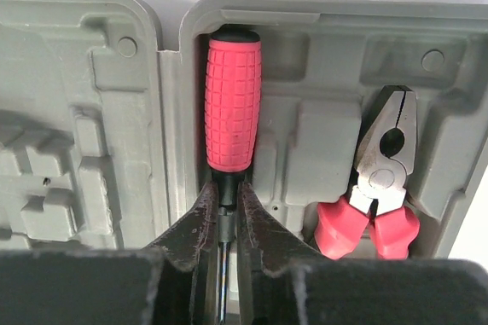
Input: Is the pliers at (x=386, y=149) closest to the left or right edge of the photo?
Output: right
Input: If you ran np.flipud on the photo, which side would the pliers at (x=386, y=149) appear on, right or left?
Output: right
